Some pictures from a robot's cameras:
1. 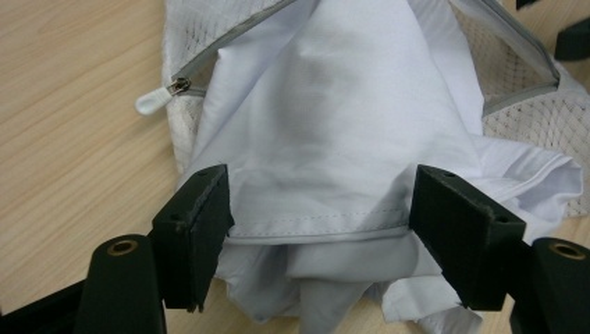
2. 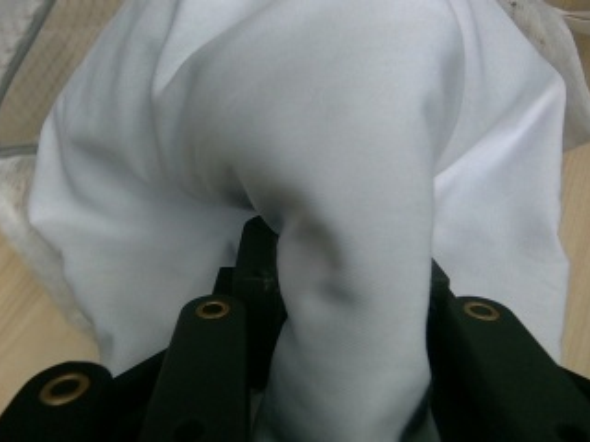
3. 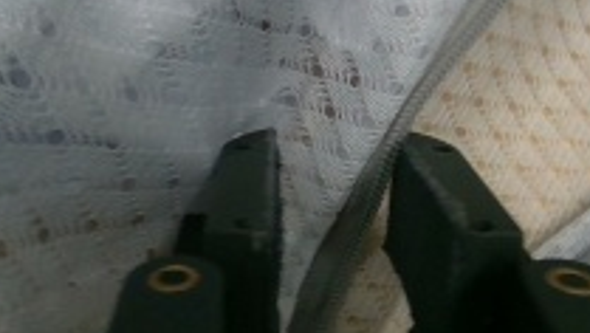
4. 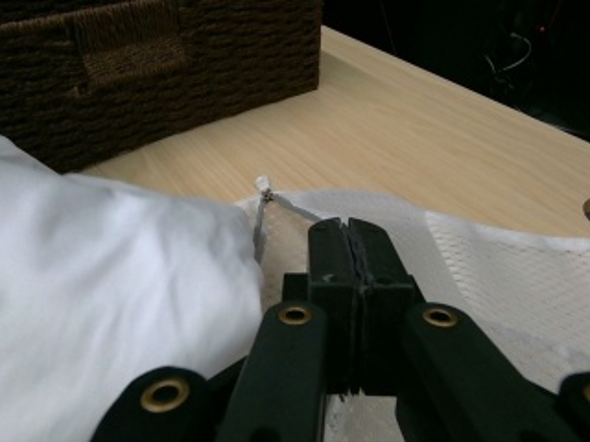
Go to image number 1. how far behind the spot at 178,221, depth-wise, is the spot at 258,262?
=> around 0.047 meters
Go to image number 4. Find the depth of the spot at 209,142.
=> around 0.385 meters
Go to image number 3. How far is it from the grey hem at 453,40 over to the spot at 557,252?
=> around 0.038 meters
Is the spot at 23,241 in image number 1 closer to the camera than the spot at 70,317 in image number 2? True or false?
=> true
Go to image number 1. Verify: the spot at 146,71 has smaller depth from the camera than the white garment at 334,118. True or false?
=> false
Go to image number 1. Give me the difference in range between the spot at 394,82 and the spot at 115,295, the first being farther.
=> around 0.056 meters
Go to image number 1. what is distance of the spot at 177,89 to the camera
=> around 0.173 meters
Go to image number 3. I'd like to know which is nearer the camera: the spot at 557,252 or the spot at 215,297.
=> the spot at 215,297
